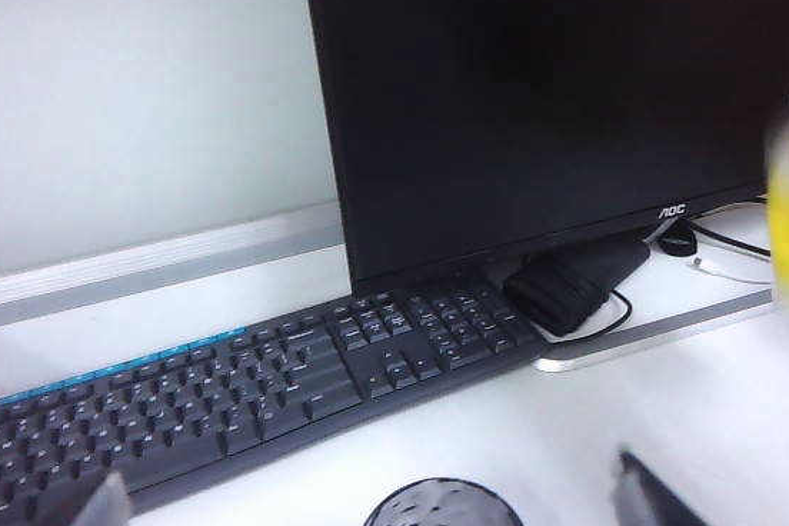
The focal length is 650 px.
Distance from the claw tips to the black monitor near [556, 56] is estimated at 38 centimeters.
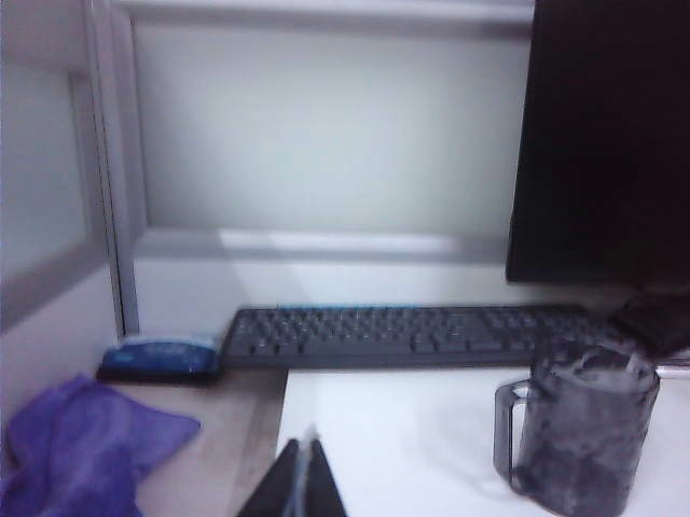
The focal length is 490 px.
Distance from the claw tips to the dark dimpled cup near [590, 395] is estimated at 25 centimeters.
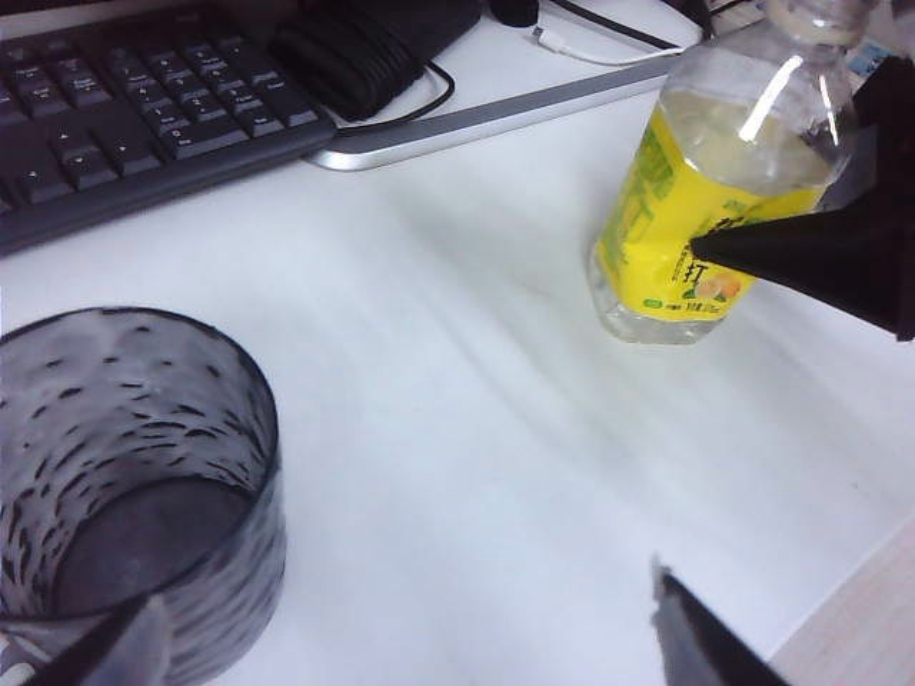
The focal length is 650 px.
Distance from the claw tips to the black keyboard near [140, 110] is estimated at 31 centimeters.
